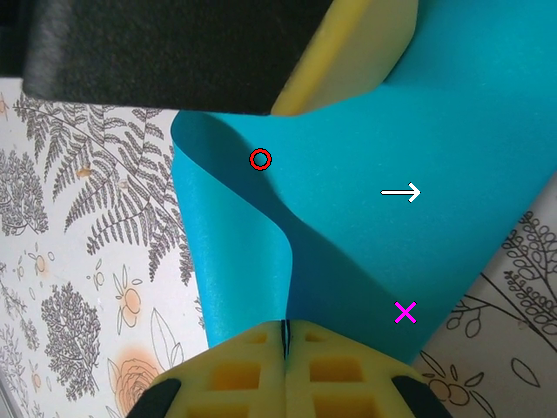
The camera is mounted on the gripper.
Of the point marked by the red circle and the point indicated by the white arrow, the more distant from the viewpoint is the point marked by the red circle.
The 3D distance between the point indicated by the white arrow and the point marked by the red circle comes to 5 centimetres.
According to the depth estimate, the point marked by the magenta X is 8 centimetres from the camera.
